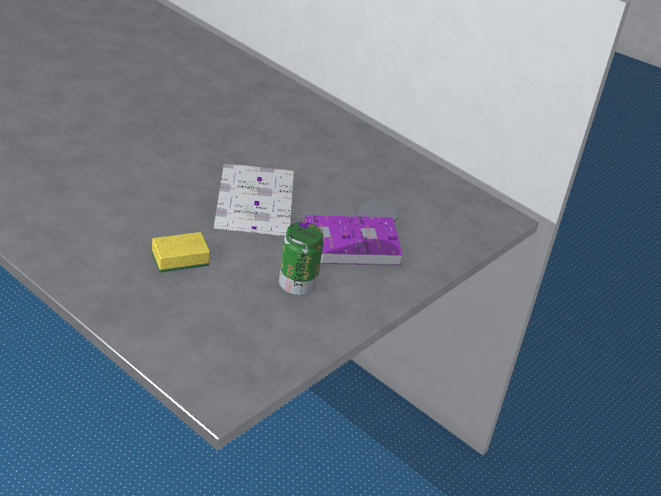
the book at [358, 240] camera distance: 217 cm
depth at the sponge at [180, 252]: 206 cm
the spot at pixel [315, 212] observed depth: 228 cm
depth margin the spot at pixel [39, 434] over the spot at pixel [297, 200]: 46 cm
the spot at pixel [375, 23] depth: 254 cm
